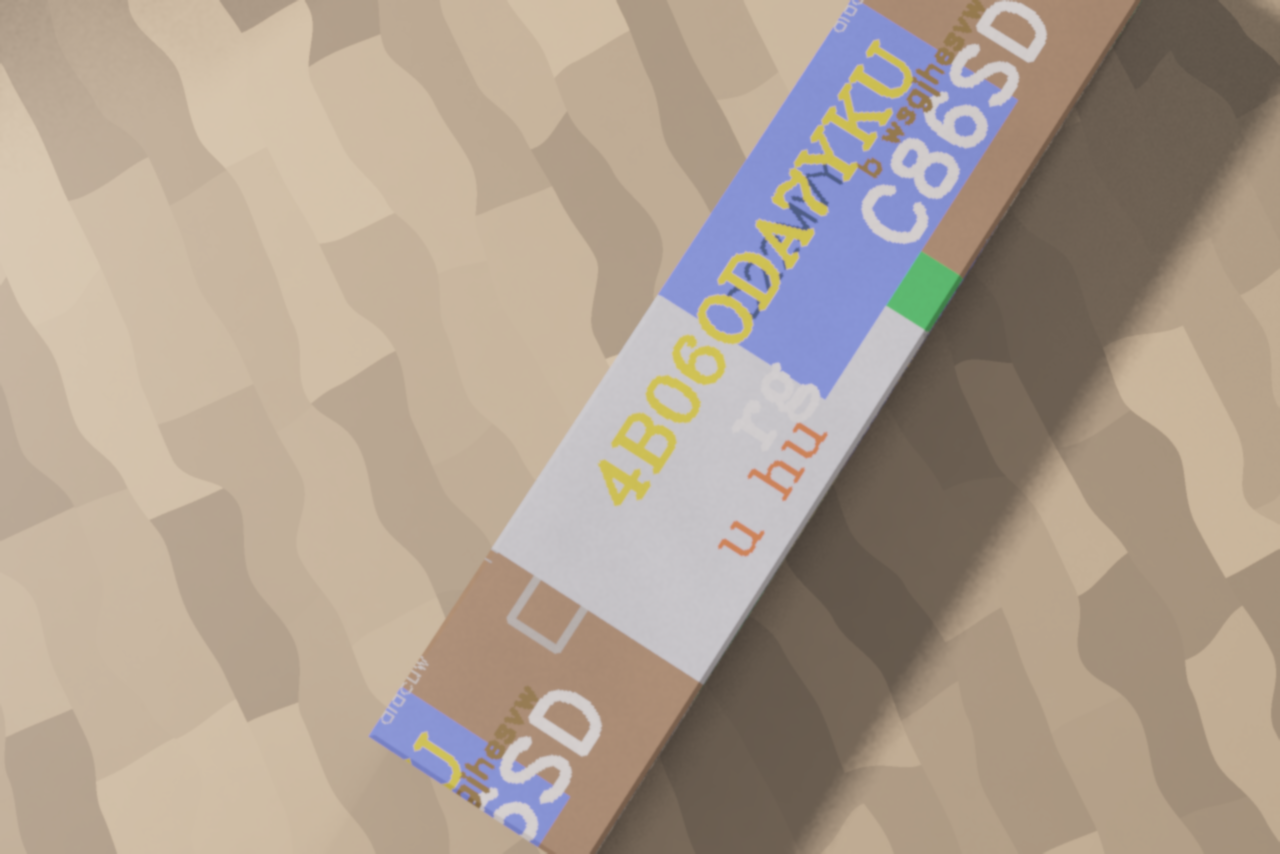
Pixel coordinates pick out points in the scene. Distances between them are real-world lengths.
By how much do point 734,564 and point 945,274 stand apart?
5.9cm

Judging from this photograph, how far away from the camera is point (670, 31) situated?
0.521 metres

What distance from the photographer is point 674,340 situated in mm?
465

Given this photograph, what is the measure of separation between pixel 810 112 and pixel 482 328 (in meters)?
0.079

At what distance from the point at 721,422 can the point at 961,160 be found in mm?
59

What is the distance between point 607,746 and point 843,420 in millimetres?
65

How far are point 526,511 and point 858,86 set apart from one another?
0.089 metres

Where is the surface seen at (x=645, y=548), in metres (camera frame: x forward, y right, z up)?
(0.460, 0.001, -0.020)

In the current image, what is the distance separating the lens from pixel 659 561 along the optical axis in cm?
46.0

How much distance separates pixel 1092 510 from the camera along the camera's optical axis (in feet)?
1.671

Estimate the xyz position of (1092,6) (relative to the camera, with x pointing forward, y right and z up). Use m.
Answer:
(0.473, 0.075, 0.070)

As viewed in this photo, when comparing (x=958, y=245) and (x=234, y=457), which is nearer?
(x=958, y=245)

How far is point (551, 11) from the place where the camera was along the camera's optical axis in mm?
522

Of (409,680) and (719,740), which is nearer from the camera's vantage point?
(409,680)

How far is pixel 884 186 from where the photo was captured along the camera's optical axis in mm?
469

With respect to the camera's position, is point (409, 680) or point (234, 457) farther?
point (234, 457)

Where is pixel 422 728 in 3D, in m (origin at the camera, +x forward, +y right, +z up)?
(0.456, -0.035, -0.048)

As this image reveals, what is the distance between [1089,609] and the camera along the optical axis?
1.663 feet

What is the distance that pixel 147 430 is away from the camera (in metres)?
0.510

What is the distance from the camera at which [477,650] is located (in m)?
0.457

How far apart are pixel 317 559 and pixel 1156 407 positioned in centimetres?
15.3
